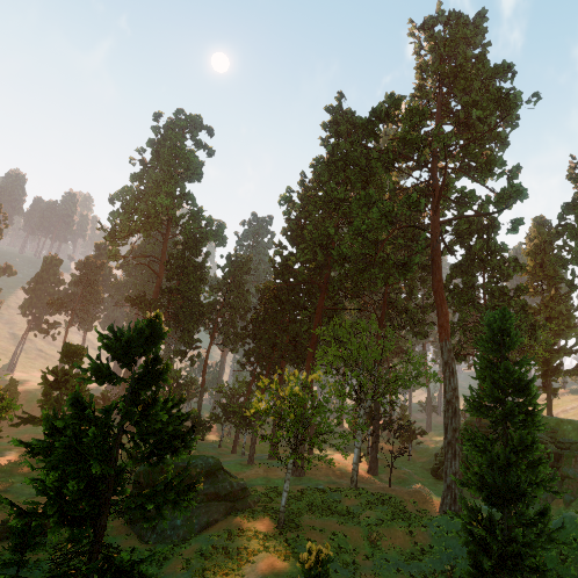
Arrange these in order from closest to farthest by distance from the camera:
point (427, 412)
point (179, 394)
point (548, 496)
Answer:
point (548, 496) < point (179, 394) < point (427, 412)

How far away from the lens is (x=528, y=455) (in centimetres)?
1683

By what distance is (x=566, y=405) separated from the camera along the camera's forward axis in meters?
63.7

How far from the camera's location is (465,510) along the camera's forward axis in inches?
704

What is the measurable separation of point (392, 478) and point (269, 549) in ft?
76.4

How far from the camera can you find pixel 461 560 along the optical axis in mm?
23021

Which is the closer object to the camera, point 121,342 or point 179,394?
point 121,342

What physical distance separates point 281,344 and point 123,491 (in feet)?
88.4

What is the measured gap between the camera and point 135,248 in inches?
2945

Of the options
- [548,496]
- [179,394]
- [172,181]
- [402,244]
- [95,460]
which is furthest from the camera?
[172,181]

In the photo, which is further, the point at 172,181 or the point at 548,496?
the point at 172,181

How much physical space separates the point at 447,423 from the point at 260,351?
3271 cm

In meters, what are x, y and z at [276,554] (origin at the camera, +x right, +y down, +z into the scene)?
(-0.63, 15.34, 21.79)

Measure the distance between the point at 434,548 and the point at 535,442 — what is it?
1249 centimetres

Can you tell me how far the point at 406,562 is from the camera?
22.9 m

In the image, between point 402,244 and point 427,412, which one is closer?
point 402,244

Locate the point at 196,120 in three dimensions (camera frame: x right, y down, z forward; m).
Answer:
(-16.58, -30.97, 69.35)

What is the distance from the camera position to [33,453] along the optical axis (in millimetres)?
15724

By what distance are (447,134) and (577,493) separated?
35971 mm

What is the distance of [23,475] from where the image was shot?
3507cm

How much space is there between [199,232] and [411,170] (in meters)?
38.1

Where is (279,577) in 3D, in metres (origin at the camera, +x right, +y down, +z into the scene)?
(-0.45, 15.26, 19.92)

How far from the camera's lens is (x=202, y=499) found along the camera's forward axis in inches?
1039
